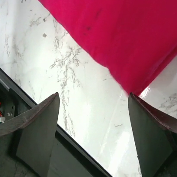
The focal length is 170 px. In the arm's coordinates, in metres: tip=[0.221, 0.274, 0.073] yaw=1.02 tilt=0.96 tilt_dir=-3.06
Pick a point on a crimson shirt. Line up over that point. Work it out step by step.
Crimson shirt: pixel (131, 21)
Spot straight below the gripper: (130, 85)
Gap right in the picture ~ 0.018 m
Gap up in the picture ~ 0.066 m
Picture right, in the arm's axes = (cos(yaw), sin(yaw)) = (cos(1.02), sin(1.02)) = (0.523, 0.852)
Picture up, in the arm's axes = (-sin(yaw), cos(yaw)) = (-0.852, 0.523)
Move = gap right * picture right + gap up * picture up = 0.018 * (0.523, 0.852) + 0.066 * (-0.852, 0.523) = (-0.047, 0.050) m
Target = tip + move = (0.221, 0.274) + (-0.047, 0.050) = (0.174, 0.324) m
Length of the move = sqrt((-0.047)**2 + 0.050**2) = 0.069 m
Lined up before moving (within 0.02 m)? 0.069 >= 0.02, so no
